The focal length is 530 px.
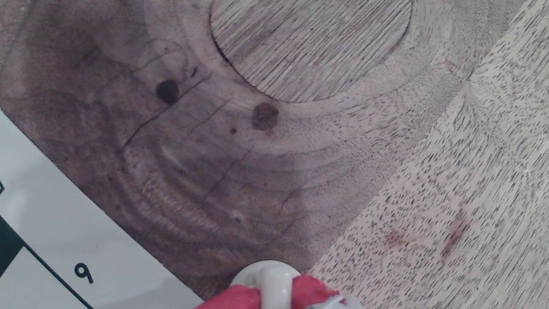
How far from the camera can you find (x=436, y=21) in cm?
15.0

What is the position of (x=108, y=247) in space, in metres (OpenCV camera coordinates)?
(-0.043, 0.024, 0.131)

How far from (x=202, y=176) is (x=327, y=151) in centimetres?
3.4

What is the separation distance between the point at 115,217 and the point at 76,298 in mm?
25

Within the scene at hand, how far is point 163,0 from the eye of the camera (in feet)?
0.472

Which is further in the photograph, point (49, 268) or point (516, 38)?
point (516, 38)

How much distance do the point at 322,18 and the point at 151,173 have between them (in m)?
0.065

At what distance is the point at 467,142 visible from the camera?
0.145m

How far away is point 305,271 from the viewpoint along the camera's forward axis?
136 millimetres

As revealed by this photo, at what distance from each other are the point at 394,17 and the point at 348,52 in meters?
0.020

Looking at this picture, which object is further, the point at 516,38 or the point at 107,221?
the point at 516,38

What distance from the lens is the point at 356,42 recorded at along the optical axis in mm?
147

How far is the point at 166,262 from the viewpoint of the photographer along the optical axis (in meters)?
0.133

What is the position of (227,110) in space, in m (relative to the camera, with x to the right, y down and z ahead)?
(-0.012, -0.012, 0.140)

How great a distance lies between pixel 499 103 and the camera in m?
0.148

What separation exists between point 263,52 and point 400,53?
4.0cm

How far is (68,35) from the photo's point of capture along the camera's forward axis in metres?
0.140

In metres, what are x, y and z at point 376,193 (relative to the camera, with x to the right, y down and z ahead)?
(0.028, 0.010, 0.140)

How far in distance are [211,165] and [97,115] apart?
35mm

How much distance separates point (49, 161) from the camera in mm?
133
